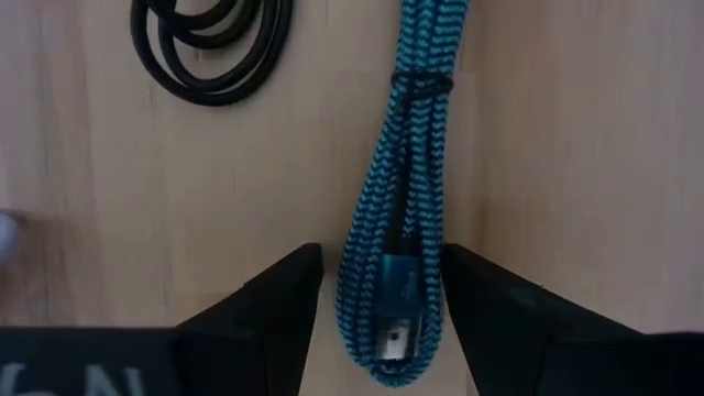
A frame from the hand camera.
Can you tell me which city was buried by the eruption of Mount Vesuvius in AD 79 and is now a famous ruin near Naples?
Pompeii was buried by the eruption of Mount Vesuvius in AD 79.
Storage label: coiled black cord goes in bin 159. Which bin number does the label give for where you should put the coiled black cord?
Bin 159
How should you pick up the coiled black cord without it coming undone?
Grip all of its loops together gently and lift slowly so it doesn't unravel.
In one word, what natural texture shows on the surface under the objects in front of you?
Woodgrain
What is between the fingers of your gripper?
A looped teal braided cable
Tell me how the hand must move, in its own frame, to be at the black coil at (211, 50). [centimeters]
left 4.8 cm, then up 6.1 cm, then forward 0.5 cm
